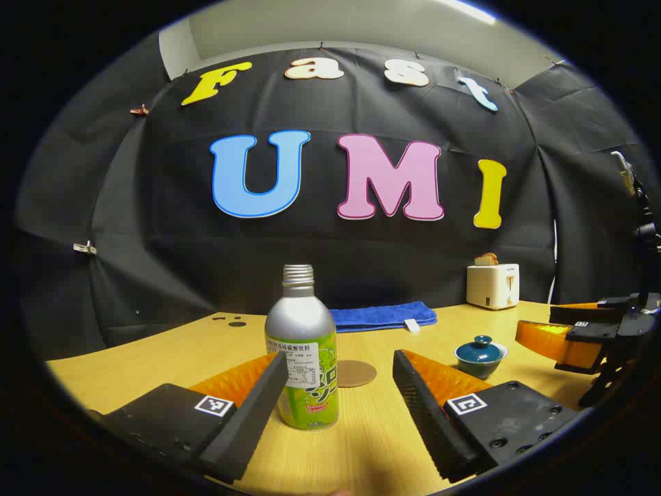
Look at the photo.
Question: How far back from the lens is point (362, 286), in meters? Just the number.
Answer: 0.675

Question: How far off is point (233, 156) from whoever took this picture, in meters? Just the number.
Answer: 0.575

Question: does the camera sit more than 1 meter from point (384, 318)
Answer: no

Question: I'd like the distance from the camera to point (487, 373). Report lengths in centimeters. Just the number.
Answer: 18.4

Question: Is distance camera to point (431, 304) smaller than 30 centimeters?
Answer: no

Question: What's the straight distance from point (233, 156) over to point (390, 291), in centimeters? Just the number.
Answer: 69.4

